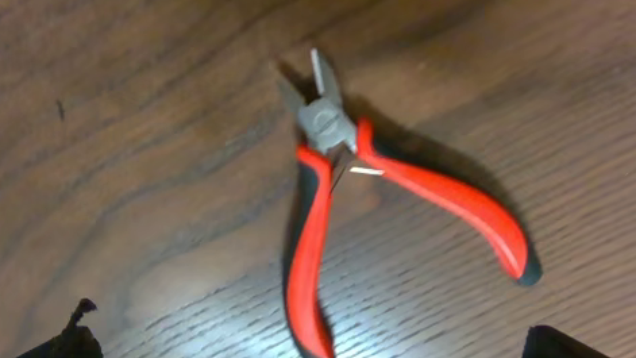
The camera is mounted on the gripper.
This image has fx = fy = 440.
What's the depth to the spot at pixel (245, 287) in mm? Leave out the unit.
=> 157
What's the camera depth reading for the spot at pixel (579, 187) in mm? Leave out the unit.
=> 152
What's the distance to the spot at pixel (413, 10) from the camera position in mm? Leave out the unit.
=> 140
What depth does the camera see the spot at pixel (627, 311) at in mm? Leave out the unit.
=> 161
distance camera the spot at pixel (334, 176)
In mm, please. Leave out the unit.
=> 148
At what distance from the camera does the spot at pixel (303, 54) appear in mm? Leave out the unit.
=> 142
